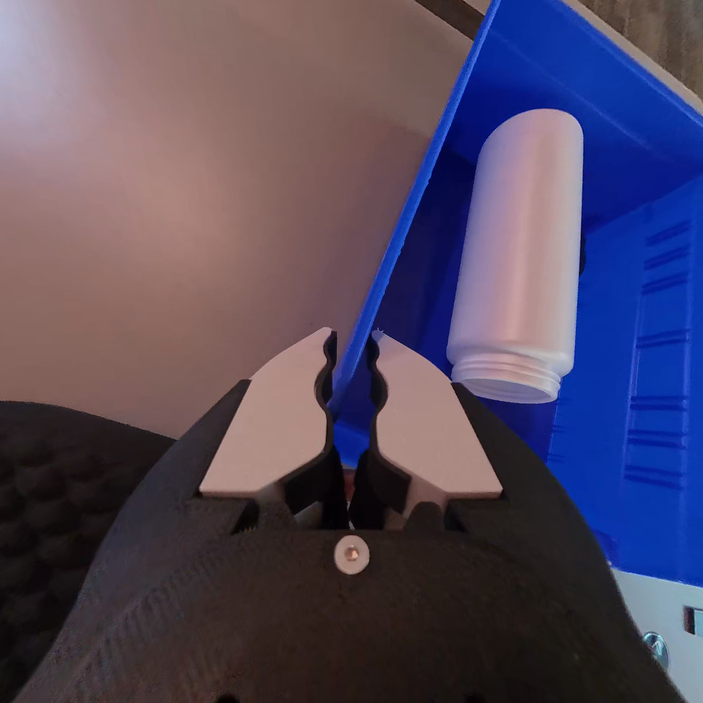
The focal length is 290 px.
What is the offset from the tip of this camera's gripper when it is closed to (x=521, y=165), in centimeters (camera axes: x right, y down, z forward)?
(10.4, -10.3, 3.2)

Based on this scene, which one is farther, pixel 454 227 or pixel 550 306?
pixel 454 227

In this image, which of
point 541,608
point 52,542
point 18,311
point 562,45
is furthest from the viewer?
point 562,45

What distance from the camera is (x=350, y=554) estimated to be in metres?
0.05

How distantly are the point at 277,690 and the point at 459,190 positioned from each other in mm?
308

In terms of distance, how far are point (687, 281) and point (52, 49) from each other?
45.0cm

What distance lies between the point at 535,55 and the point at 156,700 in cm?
32.2

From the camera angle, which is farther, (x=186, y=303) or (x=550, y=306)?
(x=186, y=303)

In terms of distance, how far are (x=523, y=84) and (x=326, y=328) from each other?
0.24 metres

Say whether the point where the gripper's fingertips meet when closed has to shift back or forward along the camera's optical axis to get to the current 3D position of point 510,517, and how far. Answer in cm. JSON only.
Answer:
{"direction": "back", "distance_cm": 8.5}

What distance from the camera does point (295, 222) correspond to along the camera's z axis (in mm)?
215

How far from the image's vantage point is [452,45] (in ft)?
0.98

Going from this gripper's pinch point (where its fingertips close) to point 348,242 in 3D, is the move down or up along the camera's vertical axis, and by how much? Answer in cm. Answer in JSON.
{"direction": "up", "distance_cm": 7.5}

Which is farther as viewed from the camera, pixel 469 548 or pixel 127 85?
pixel 127 85

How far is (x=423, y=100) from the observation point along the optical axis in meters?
0.27

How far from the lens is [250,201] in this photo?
0.682 ft

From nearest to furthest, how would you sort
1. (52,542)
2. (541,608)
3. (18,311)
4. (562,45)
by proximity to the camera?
(541,608)
(52,542)
(18,311)
(562,45)

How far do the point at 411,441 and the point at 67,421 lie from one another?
17.2 centimetres

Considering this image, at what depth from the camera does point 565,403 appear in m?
0.25

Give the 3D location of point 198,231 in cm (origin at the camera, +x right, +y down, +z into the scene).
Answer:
(-10.1, -7.9, 19.4)

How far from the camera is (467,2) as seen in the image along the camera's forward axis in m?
0.32

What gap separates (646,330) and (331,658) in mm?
287

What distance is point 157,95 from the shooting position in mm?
203

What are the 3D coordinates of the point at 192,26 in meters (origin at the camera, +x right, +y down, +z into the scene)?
(-0.119, -0.243, 0.220)

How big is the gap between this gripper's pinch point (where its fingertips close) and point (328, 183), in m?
0.15

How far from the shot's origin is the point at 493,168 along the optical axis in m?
0.19

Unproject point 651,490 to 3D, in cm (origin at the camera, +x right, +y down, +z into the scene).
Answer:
(18.5, 8.6, 18.2)
